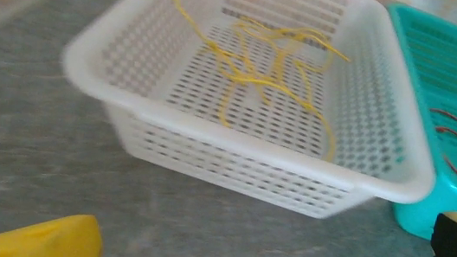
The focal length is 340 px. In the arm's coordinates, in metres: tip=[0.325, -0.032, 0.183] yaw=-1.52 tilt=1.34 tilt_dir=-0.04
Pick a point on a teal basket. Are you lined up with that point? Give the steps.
Teal basket: pixel (407, 221)
Where the gripper would land if lowered straight down: below the picture
Error right in the picture ≈ 0.191 m
Error up in the picture ≈ 0.123 m
Picture right, in the arm's axes = (cos(yaw), sin(yaw)) = (cos(-1.52), sin(-1.52)) = (0.051, -0.999)
Picture up, in the arm's axes = (-sin(yaw), cos(yaw)) = (0.999, 0.051)
Move = error right × picture right + error up × picture up = 0.191 × (0.051, -0.999) + 0.123 × (0.999, 0.051) = (0.133, -0.185) m
Target = tip + move = (0.325, -0.032) + (0.133, -0.185) = (0.458, -0.217) m
Length of the move = √(0.133² + (-0.185)²) = 0.228 m
Lined up (within 0.02 m)? 0.228 ≥ 0.02, so no
